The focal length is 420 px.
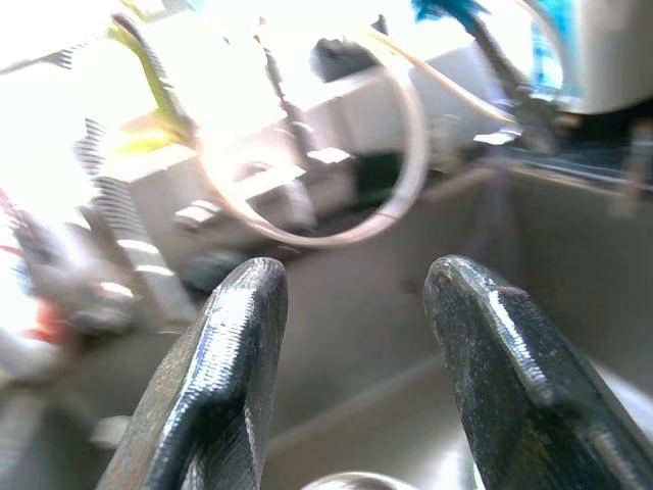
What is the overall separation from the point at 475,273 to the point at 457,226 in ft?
1.341

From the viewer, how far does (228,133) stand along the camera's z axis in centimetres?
44.1

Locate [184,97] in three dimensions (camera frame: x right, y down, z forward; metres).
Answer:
(-0.135, -0.135, 0.374)

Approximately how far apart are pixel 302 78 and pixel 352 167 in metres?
0.113

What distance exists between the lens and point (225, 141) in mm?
441

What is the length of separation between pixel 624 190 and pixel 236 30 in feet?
1.160

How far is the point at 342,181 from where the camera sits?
1.541 ft

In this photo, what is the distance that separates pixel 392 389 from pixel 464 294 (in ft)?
1.550

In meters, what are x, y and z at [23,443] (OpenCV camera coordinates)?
(-0.257, 0.169, 0.338)

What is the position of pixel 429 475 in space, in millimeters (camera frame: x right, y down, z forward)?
(101, 236, 408)

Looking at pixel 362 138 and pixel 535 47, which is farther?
pixel 362 138

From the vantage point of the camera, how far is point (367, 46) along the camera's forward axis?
454 millimetres

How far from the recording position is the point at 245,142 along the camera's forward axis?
17.46 inches

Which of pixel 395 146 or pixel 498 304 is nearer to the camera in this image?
pixel 498 304

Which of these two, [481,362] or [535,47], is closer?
[481,362]

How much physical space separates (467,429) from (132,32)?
1.260 feet

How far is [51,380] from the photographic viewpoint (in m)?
0.388

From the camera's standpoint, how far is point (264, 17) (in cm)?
36.4

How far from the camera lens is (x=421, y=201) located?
0.449 m

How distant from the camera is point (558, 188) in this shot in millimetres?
389

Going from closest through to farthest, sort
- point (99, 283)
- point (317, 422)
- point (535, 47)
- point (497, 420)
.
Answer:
point (497, 420) < point (535, 47) < point (99, 283) < point (317, 422)

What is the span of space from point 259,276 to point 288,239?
0.322 meters

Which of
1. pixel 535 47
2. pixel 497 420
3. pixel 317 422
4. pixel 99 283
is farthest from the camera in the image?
pixel 317 422
